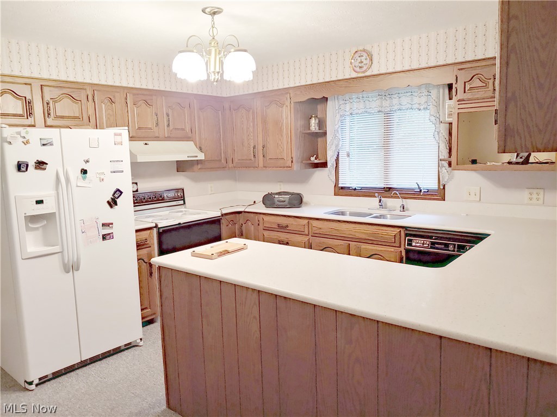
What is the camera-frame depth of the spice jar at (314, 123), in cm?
411.9
